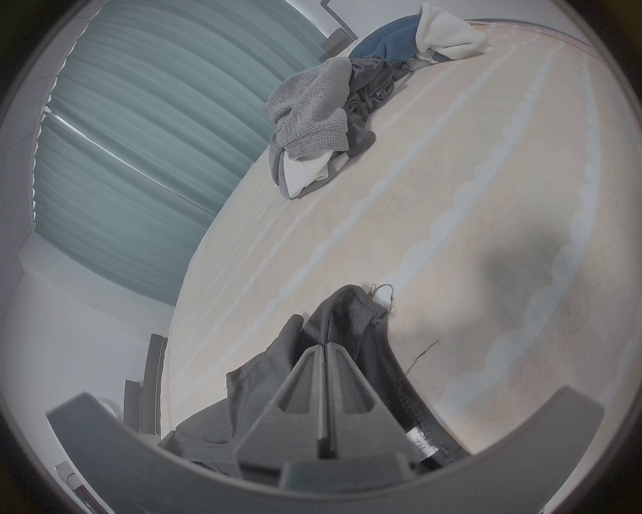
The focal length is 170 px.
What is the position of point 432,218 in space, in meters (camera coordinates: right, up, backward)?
(0.080, 0.028, -0.110)

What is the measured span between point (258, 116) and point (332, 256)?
1.424m

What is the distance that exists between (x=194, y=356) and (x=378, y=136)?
0.579 m

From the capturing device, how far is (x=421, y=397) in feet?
0.232

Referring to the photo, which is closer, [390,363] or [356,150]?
[390,363]

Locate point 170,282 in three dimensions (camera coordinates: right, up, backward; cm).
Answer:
(-181.9, -29.7, -167.0)

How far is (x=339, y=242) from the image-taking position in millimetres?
163

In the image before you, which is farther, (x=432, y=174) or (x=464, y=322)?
(x=432, y=174)

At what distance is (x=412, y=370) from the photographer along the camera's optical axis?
0.268 ft

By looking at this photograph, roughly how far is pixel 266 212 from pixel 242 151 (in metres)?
1.199

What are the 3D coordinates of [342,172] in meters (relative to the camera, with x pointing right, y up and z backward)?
(0.028, 0.112, -0.213)

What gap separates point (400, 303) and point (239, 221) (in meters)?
0.519

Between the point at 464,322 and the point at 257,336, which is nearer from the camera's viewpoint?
the point at 464,322

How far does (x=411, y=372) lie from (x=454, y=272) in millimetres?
64

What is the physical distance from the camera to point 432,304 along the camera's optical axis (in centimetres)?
9.0

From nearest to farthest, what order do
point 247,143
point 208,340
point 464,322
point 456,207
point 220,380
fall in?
point 464,322, point 456,207, point 220,380, point 208,340, point 247,143

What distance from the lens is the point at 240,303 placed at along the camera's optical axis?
0.253 metres

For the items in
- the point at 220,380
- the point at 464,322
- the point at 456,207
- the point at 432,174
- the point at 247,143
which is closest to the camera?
the point at 464,322

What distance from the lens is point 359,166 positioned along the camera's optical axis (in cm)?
19.4

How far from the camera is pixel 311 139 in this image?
172 millimetres

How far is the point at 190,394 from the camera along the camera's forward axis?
28.4 cm

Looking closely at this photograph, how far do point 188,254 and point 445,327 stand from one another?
2.079 m

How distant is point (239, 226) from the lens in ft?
1.542
